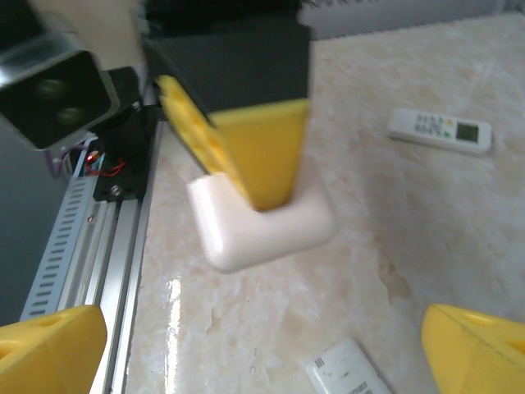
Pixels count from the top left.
Moving a pointer rightward across the image, is the white plastic remote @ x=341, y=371 reached after the white remote control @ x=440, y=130? Answer in JSON.

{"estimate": "no"}

After exchanging the positions of the white plastic remote and the white remote control, would the camera see the white remote control as the nearer of the two? Answer in JSON.

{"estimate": "yes"}

Which side of the white plastic remote, left or right as the camera sees it, would you poke so that it slides closer to the white remote control? Answer in JSON.

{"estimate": "left"}

Suppose the photo is turned upside down. Does the white plastic remote end up nearer the bottom than the white remote control? Answer in JSON.

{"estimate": "no"}

